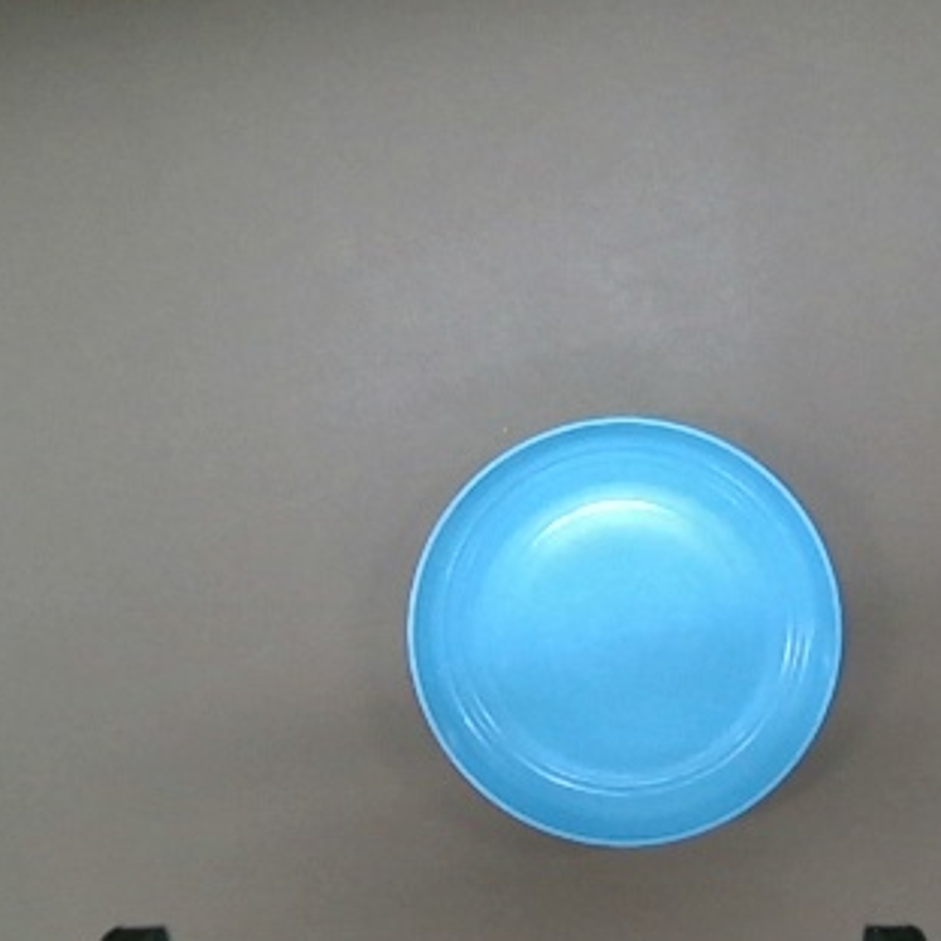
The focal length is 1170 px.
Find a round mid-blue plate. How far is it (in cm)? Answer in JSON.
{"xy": [622, 595], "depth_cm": 55.2}
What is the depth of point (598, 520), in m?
0.550
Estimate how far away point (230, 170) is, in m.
0.550
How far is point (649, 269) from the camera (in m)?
0.548
